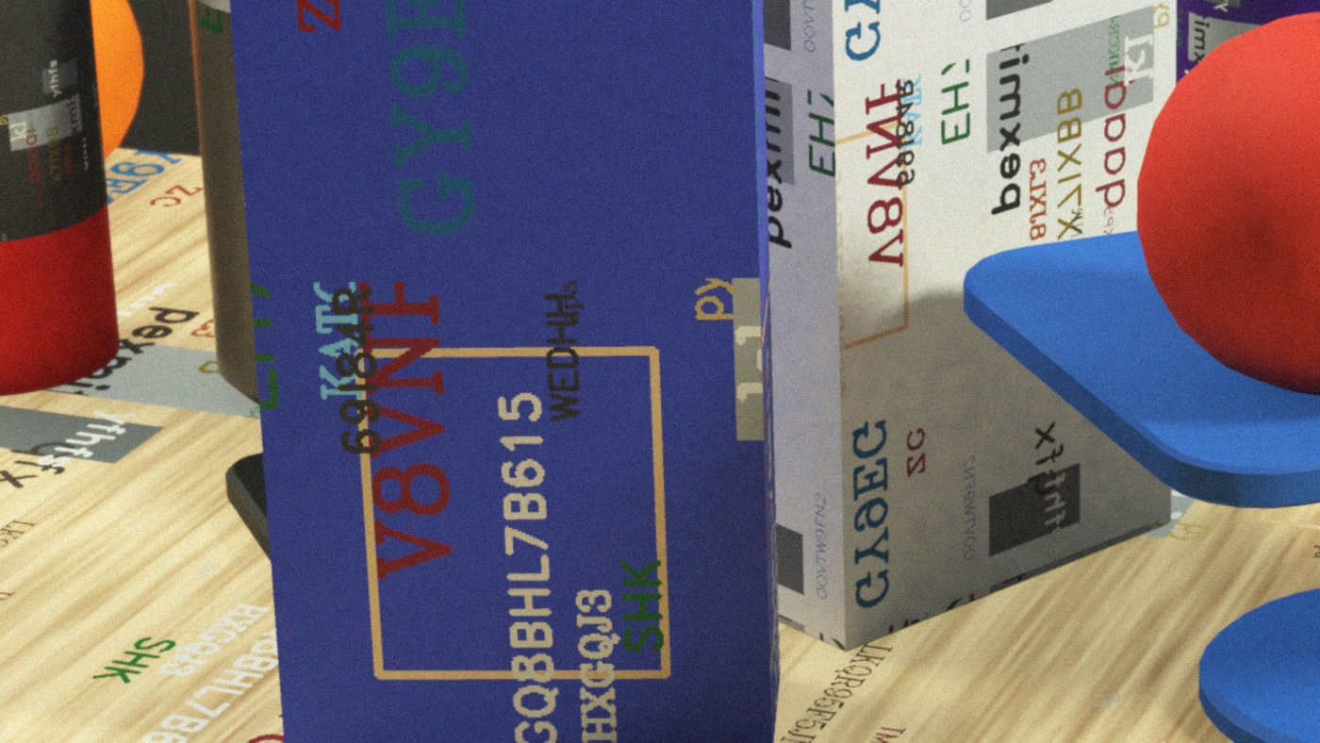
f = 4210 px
Operator: Does the point at (25, 320) fall at a range of less than 200cm from the camera?
Robot: Yes.
Operator: Distance from the point at (673, 85) to the point at (138, 333)? A rough figure will do. Reply in plain English.
Robot: Estimated: 32cm.
Operator: How far back from the lens is the point at (1161, 359)? A rough figure will do. Reply in plain English.
Robot: Approximately 80cm.
Operator: Please report the distance between the lens and the point at (605, 53). A rough figure will do. Reply in plain English.
Robot: The point at (605, 53) sits about 79cm away.
Operator: distance from the point at (605, 53) to the point at (13, 61)? A rough figure will do. Reply in plain English.
Robot: approx 27cm
